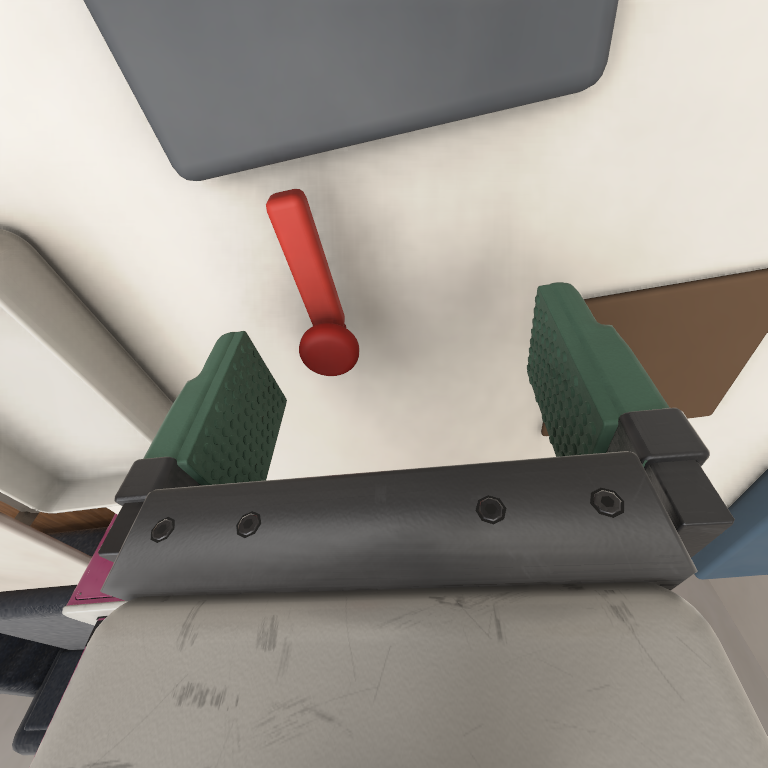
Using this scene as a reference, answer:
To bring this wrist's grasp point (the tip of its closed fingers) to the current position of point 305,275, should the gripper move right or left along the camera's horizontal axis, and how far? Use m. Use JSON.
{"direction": "left", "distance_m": 0.029}

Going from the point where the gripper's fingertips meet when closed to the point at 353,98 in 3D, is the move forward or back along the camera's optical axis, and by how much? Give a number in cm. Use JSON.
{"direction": "back", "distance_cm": 3.1}

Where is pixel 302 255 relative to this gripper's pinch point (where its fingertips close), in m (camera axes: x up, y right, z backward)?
(0.030, -0.029, 0.014)

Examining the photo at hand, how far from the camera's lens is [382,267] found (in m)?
0.155

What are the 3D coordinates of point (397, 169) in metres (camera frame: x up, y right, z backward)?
(0.076, 0.005, -0.129)

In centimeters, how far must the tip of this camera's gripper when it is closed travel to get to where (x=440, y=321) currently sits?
5.3

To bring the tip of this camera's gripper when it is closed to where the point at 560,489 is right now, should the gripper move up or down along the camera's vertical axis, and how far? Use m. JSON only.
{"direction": "down", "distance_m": 0.029}

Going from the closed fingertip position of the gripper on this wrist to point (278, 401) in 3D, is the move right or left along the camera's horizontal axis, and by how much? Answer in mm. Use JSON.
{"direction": "left", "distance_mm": 44}

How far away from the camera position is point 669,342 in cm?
17.9

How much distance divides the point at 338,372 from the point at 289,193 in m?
0.061

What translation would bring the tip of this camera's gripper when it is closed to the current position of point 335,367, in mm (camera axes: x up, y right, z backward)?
(-6, -21, -4)

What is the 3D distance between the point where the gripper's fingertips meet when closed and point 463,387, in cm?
8.7

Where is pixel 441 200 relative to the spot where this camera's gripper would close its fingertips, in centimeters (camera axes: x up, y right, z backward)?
(5.7, 1.8, -0.5)

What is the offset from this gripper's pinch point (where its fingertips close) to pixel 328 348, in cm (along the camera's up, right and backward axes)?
(0.1, -2.3, 0.2)

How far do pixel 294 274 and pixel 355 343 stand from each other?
3.1 centimetres

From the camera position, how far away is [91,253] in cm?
14.8

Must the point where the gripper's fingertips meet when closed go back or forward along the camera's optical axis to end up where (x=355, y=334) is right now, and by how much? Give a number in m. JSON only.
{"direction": "forward", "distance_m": 0.048}

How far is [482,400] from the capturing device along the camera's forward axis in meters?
0.214

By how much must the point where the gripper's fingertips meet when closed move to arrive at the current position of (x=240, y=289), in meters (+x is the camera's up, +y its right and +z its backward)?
(0.030, -0.066, -0.030)
